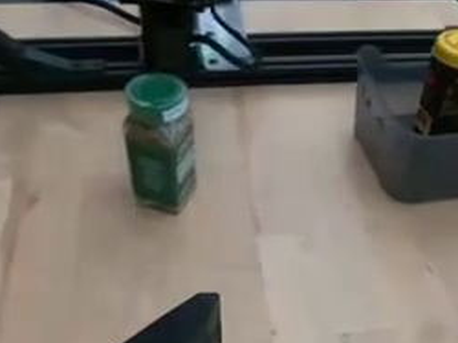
Question: The green-lidded jar seen at column 160, row 125 less wide than 0.02 meters? Write 1 for yes and 0 for no.
Answer: 0

Question: The green-lidded jar seen at column 160, row 125 — real length in metres? Round it.
Answer: 0.11 meters

